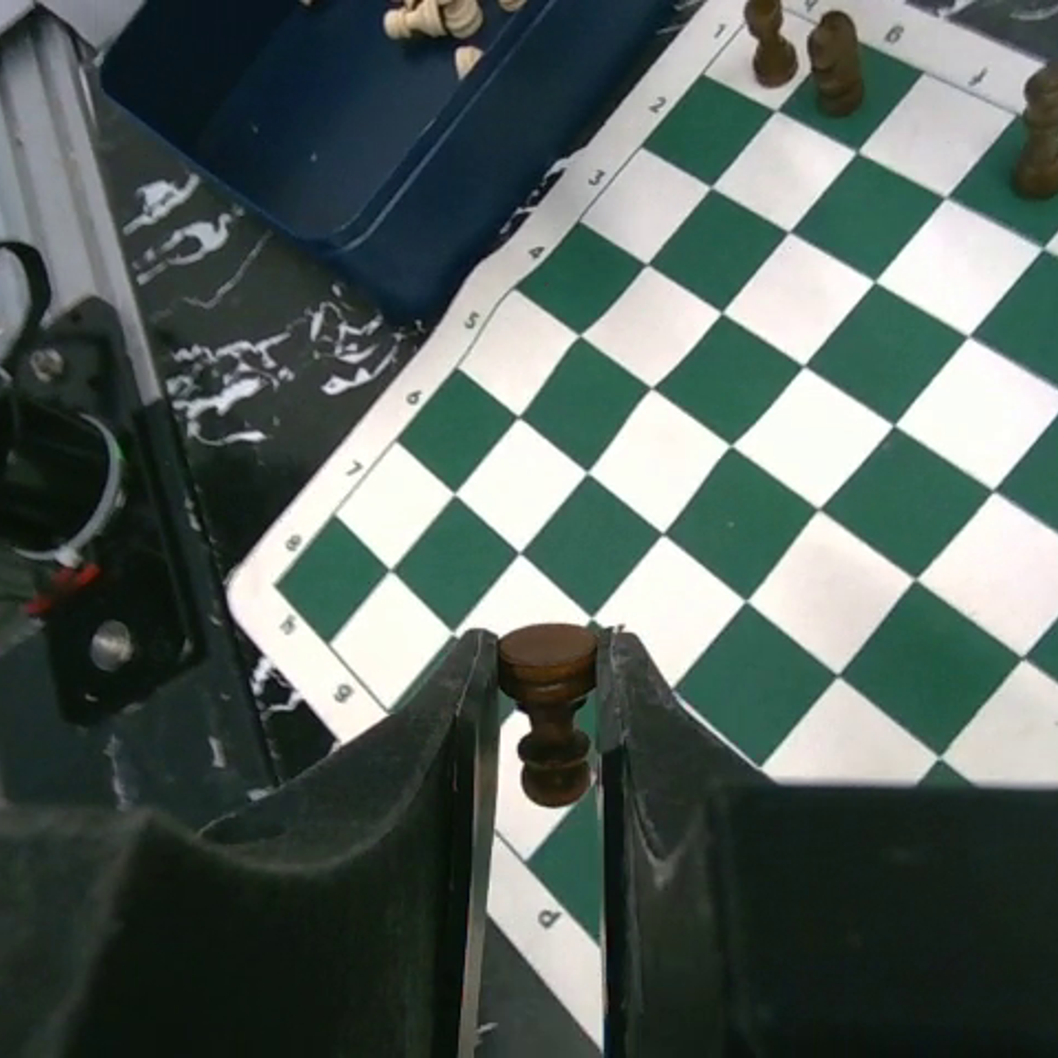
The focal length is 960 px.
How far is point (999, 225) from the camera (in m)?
0.309
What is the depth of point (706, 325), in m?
0.337
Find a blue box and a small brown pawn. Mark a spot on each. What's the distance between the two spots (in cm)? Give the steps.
Blue box: pixel (320, 120), depth ≈ 43.1 cm
Small brown pawn: pixel (547, 651), depth ≈ 14.1 cm
Gap in the image plane ≈ 23.8 cm
Depth gap = 43.1 - 14.1 = 29.0 cm
Straight-line distance = sqrt(gap in the image plane^2 + depth gap^2) = sqrt(23.8^2 + 29.0^2) = 37.5 cm
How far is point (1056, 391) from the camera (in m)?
0.289
